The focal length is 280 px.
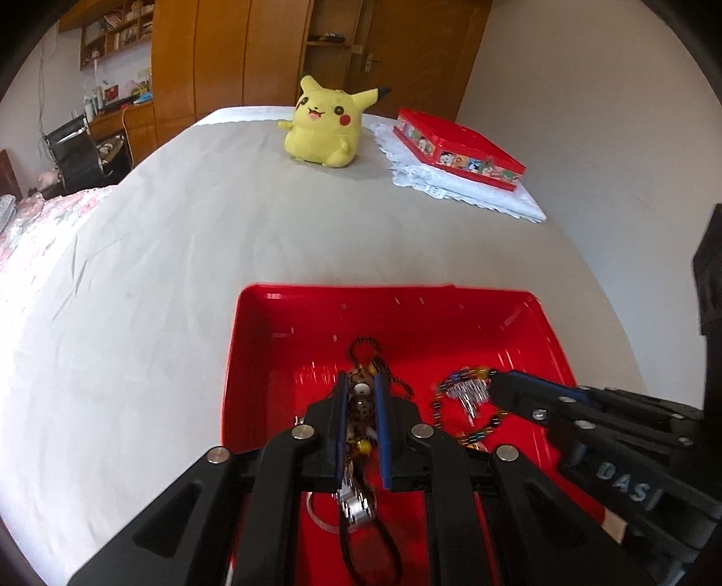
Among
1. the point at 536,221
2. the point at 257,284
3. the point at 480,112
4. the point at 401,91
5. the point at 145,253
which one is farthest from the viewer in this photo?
the point at 401,91

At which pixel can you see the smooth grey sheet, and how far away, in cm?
[203,248], 27.3 cm

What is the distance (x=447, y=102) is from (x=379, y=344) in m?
2.606

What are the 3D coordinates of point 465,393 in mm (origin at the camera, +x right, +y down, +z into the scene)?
(91, 75, 221)

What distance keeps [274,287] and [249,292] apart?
17 millimetres

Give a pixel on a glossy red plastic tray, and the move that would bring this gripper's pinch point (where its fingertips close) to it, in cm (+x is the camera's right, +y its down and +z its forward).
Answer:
(280, 361), offset (-6.5, 0.9, 8.4)

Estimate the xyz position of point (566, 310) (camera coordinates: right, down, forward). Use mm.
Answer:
(305, 6, 330)

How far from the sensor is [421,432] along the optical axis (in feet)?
0.249

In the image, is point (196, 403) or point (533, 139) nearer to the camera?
point (196, 403)

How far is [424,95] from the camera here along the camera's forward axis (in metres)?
1.854

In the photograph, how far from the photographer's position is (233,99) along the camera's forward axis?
130.8 cm

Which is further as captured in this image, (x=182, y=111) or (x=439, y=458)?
(x=182, y=111)

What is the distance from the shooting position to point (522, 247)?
0.405m

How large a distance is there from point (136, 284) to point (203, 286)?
8.8 cm

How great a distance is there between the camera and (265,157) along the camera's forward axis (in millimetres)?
429

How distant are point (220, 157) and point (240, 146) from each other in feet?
0.199

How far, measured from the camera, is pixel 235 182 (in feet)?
1.192

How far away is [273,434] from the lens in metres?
0.179

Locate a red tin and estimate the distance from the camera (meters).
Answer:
(456, 149), 0.426 meters

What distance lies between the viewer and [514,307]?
9.24 inches

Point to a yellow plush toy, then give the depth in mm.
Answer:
(325, 122), 348 mm
